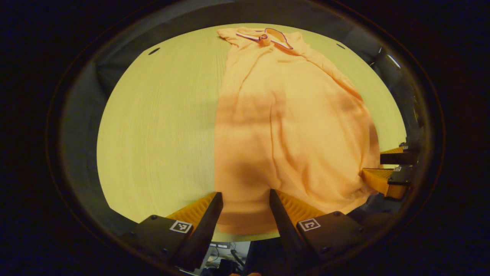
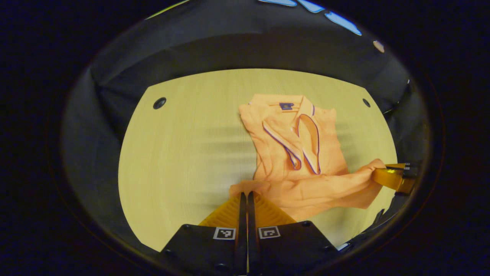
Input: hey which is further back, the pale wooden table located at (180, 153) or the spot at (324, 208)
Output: The pale wooden table located at (180, 153)
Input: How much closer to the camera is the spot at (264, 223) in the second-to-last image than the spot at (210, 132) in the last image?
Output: 17.3 cm
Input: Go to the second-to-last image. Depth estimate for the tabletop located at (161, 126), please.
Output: Approx. 15.9 cm
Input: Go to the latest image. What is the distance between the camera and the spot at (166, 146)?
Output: Approx. 28.7 cm
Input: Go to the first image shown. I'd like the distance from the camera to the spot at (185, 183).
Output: Approx. 14.1 cm
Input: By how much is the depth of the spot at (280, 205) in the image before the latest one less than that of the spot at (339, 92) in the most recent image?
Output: 27.2 cm
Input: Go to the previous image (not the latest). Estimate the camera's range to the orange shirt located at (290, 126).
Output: Approx. 15.2 cm
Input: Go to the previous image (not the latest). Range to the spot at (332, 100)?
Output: Approx. 16.5 cm
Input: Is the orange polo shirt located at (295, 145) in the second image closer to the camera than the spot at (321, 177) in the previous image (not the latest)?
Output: Nope
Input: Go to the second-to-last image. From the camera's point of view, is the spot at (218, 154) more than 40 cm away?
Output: Nope
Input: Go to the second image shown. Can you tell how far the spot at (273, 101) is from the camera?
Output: Approx. 33.7 cm
